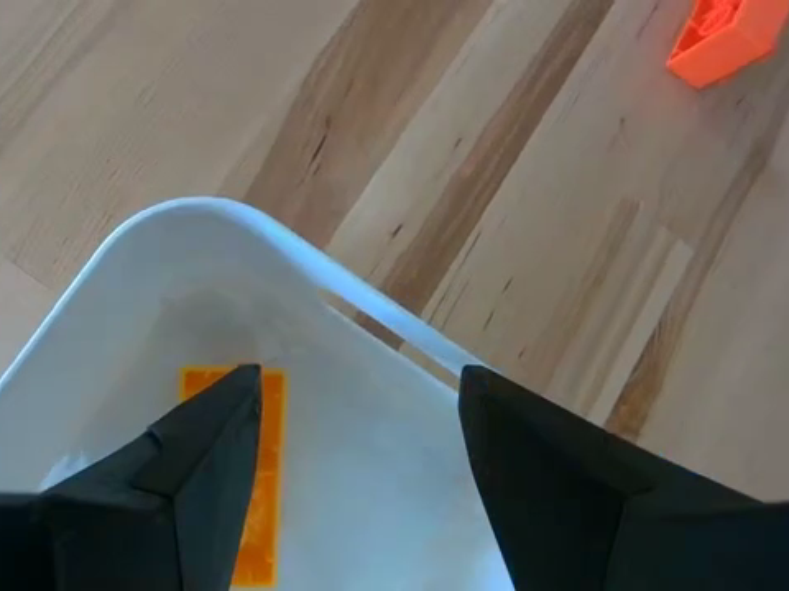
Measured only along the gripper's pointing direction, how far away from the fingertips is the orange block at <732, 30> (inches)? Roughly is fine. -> 5 inches ahead.
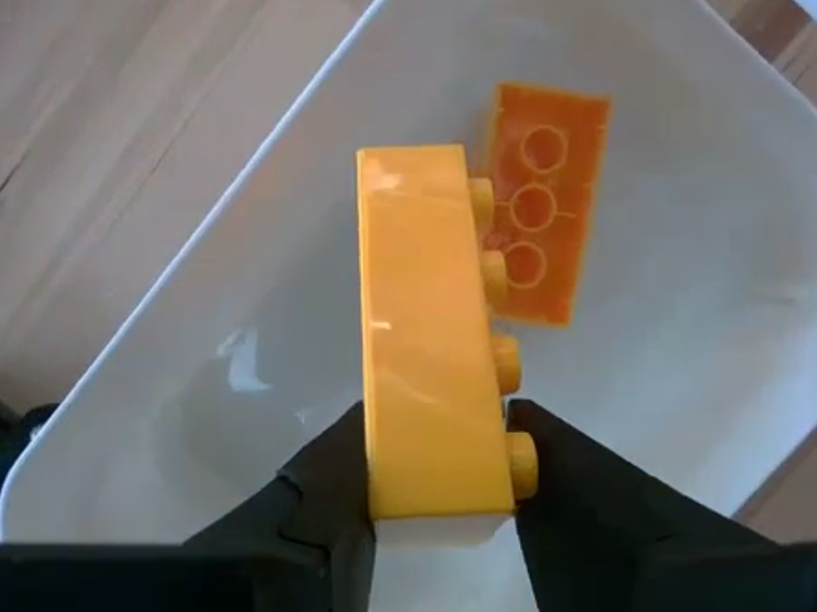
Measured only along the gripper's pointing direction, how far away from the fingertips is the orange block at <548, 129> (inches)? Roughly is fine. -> 3 inches ahead.
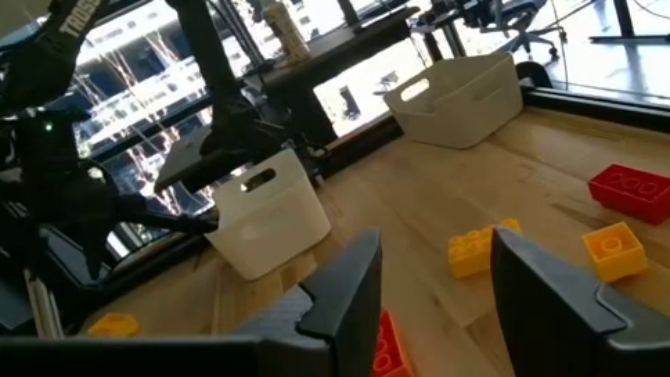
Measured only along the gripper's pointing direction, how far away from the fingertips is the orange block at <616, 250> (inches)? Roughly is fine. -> 7 inches ahead.
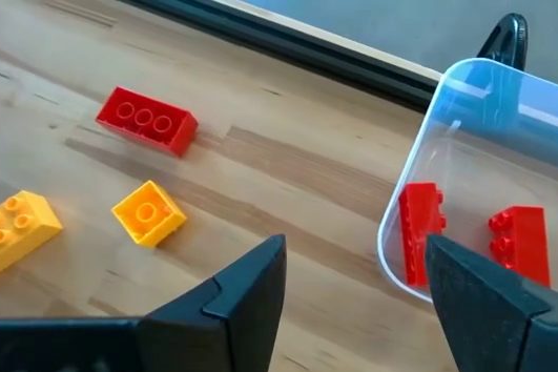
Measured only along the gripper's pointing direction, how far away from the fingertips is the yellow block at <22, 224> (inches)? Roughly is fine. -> 4 inches ahead.
